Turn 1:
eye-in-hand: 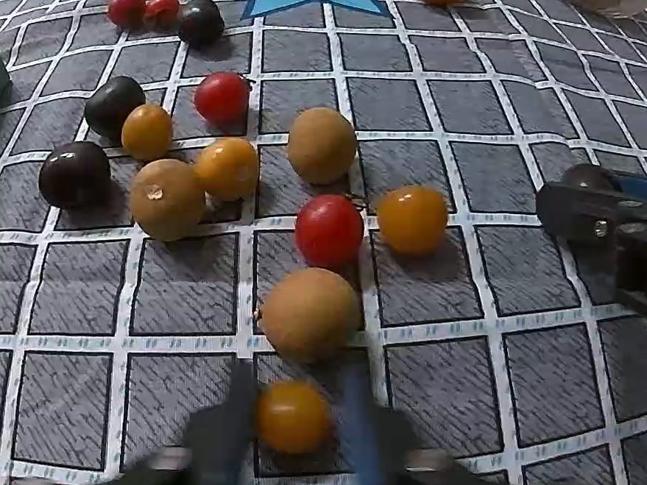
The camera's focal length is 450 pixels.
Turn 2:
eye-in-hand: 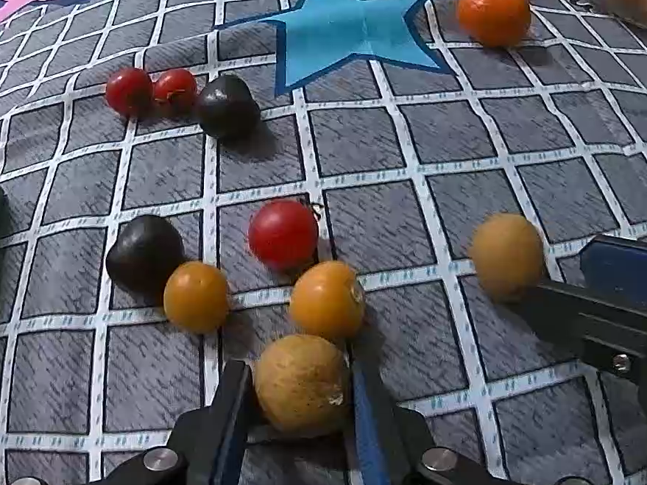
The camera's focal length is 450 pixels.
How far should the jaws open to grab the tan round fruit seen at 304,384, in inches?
roughly 0.9in

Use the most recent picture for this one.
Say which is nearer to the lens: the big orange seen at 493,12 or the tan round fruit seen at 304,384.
the tan round fruit

